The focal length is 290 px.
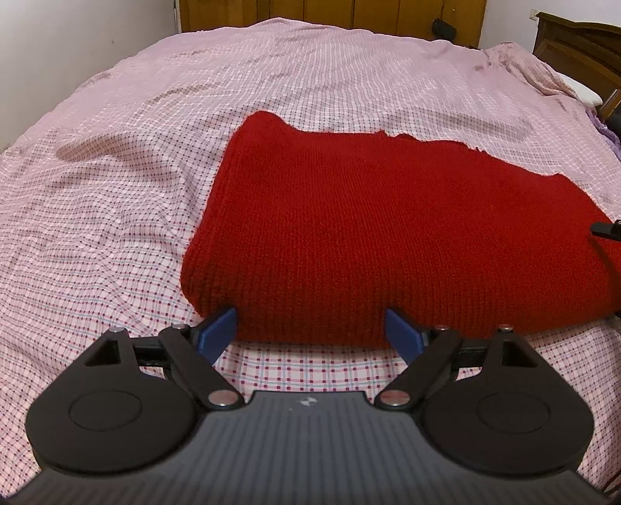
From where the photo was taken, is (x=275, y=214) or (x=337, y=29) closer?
(x=275, y=214)

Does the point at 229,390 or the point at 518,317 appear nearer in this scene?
the point at 229,390

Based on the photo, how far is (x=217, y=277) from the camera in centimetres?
14.6

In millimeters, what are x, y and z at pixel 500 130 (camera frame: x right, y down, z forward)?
(295, -183, 362)

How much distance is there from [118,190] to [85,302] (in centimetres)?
13.2

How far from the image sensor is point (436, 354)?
81 mm

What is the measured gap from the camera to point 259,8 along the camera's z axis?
217.9 centimetres

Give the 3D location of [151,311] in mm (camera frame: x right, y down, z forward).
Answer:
(-107, 43, 167)

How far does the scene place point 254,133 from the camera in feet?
0.81

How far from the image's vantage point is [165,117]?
33.5 cm

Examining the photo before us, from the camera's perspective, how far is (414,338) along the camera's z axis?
0.10 m

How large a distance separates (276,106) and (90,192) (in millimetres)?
251

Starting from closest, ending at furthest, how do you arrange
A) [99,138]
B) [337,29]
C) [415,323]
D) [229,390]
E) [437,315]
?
[229,390] → [415,323] → [437,315] → [99,138] → [337,29]

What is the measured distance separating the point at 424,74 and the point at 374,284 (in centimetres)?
58.3

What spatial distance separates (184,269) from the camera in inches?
5.90

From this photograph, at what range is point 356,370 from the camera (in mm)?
154

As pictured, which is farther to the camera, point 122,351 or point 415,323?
point 415,323

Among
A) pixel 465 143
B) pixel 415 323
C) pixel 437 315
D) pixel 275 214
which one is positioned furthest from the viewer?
pixel 465 143

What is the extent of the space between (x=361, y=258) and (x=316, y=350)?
61 mm

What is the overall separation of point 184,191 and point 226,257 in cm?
11.8

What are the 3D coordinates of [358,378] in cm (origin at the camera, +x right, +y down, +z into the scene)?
(2.5, 7.4, 15.1)

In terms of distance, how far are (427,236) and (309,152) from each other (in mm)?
127

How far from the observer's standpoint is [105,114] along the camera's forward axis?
36.4cm
